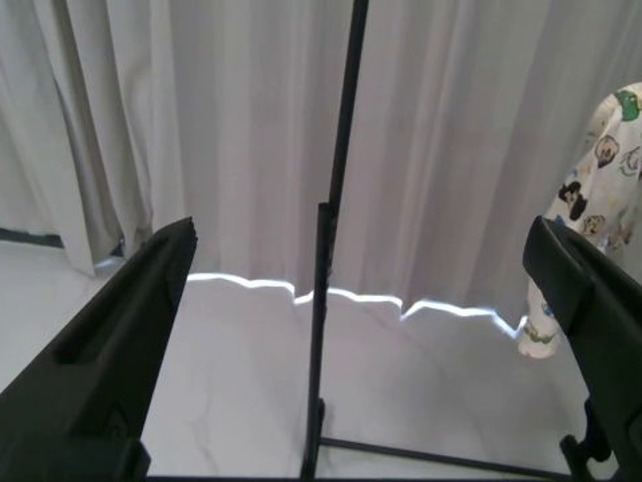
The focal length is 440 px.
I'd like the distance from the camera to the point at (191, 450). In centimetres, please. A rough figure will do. 112 cm.
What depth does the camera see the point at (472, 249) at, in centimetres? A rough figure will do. 156 cm.
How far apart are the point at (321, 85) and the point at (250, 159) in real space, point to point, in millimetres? 353 mm.
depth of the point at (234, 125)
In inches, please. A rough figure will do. 57 in.
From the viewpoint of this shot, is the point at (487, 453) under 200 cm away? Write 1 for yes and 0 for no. 1
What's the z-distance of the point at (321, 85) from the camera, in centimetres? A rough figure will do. 135 cm.
